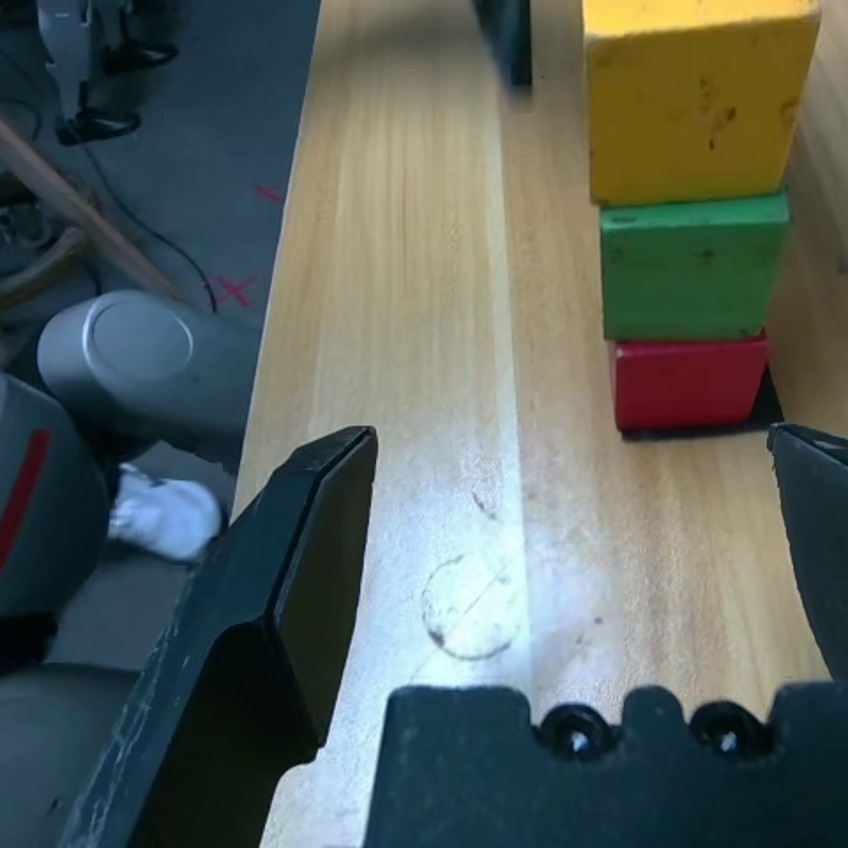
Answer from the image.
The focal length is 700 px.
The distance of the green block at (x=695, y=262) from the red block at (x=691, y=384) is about 1.8 inches.
